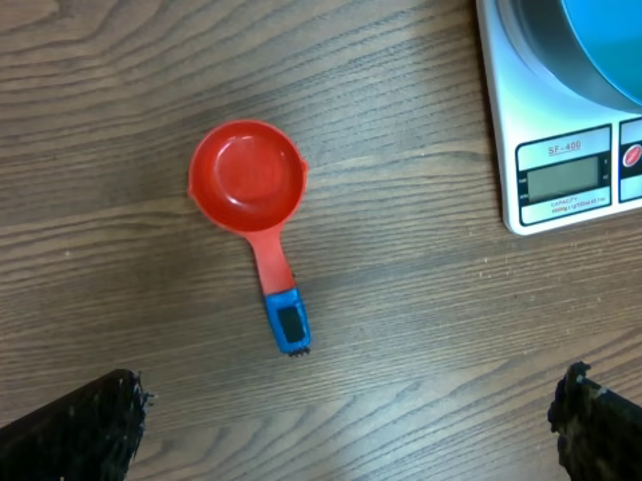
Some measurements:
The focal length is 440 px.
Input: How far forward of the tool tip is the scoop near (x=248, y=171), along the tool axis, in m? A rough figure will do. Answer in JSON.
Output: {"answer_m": 0.19}
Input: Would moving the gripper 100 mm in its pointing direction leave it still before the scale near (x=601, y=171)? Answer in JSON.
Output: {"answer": true}
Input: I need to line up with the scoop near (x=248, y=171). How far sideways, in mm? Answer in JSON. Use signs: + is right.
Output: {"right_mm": -65}
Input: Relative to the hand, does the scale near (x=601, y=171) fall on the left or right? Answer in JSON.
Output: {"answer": "right"}
